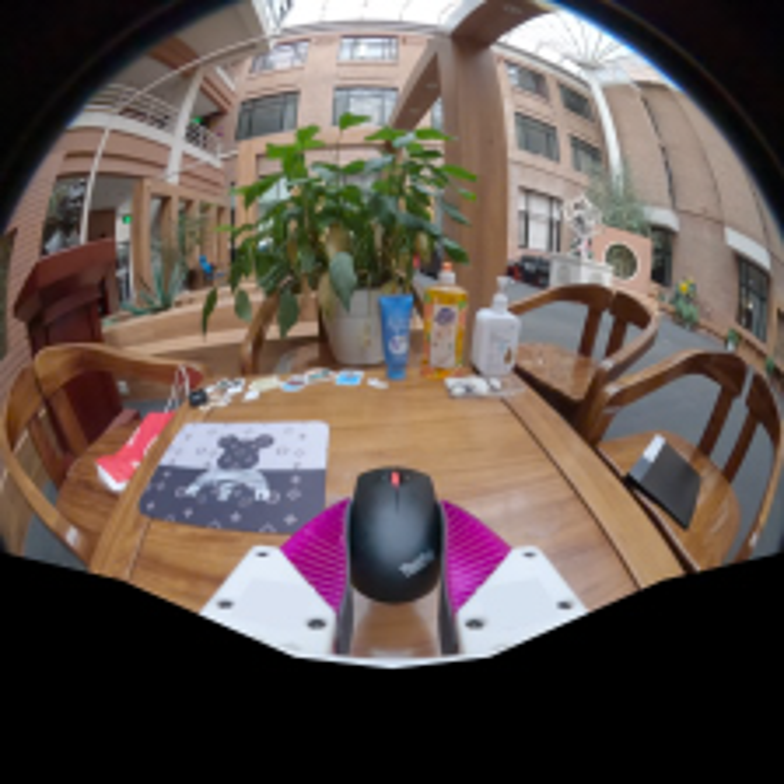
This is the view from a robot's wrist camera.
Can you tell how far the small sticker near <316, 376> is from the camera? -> 604 millimetres
